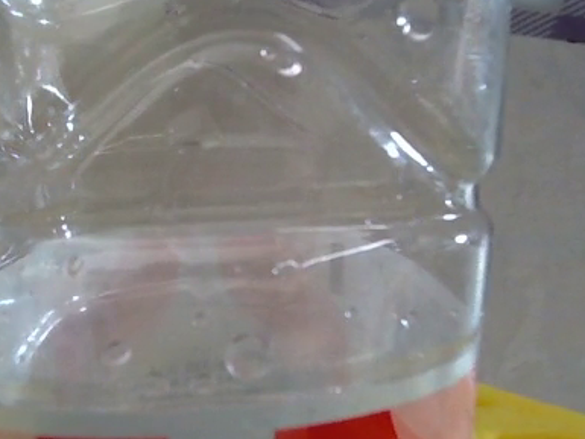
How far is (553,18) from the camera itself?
0.724m

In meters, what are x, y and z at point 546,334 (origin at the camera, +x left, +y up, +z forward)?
(-0.178, -0.081, 0.453)

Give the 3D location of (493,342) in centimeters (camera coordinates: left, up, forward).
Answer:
(-14.0, -8.6, 44.9)

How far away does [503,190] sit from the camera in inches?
21.07

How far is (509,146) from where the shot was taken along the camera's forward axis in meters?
0.567

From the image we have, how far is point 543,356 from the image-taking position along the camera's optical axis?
44.3 centimetres

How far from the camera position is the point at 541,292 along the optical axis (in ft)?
1.555

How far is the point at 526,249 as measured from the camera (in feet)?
1.631

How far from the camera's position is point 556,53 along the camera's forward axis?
25.73 inches

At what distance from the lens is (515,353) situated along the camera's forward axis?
1.456 ft

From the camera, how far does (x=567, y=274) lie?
48.4 centimetres
